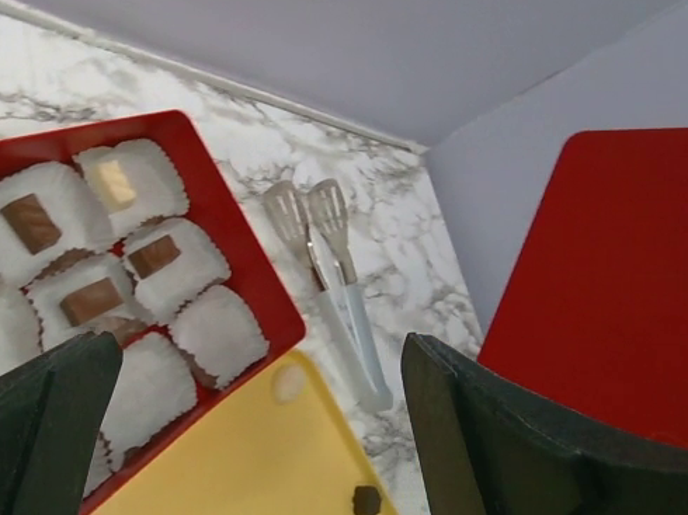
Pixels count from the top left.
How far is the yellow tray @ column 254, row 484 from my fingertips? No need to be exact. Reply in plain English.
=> Straight-line range from the fingertips to the yellow tray: 30 cm.
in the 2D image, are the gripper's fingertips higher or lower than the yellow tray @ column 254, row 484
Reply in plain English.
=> In the 2D image, the gripper's fingertips appear higher than the yellow tray @ column 254, row 484.
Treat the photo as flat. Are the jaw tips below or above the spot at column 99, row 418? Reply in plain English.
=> In the photo, the jaw tips are above the spot at column 99, row 418.
